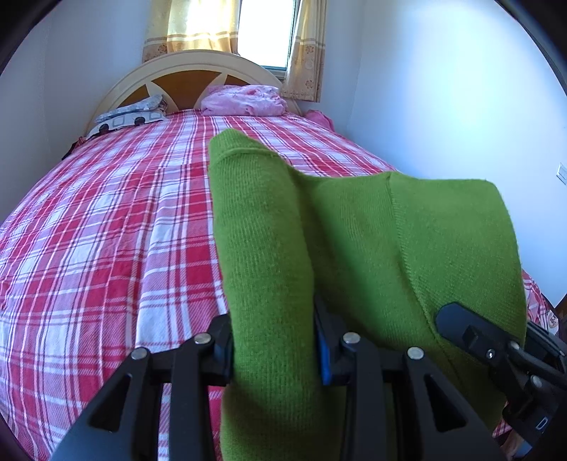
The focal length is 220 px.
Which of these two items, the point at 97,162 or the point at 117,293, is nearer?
the point at 117,293

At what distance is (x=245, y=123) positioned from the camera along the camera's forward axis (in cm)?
82.2

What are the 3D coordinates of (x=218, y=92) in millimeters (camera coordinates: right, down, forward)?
(-354, -920, 1041)

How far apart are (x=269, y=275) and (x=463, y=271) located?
111 millimetres

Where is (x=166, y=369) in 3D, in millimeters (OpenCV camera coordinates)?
(-41, 44, 66)

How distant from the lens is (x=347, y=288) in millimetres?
125

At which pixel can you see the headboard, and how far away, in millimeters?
(184, 78), 989 millimeters

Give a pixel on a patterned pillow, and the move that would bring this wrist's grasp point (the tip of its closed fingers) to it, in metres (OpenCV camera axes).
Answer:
(131, 119), offset (-0.773, -0.718, 0.707)

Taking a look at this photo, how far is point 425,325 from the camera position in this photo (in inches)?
3.84

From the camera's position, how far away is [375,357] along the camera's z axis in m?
0.068

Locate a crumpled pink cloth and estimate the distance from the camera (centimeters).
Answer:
(245, 101), 98.8 centimeters

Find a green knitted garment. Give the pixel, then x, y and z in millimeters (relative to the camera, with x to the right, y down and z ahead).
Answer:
(354, 241), at (49, -5, 137)

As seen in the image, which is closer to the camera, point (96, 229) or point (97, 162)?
point (96, 229)

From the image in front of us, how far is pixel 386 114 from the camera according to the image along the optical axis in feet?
4.533

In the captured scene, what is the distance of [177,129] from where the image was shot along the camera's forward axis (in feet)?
2.383

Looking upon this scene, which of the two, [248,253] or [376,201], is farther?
[376,201]

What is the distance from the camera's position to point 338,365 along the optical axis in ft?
0.233

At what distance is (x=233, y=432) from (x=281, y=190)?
0.128 metres

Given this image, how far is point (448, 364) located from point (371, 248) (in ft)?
0.287

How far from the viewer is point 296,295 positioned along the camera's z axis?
96 mm

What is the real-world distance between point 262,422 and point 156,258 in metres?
0.233
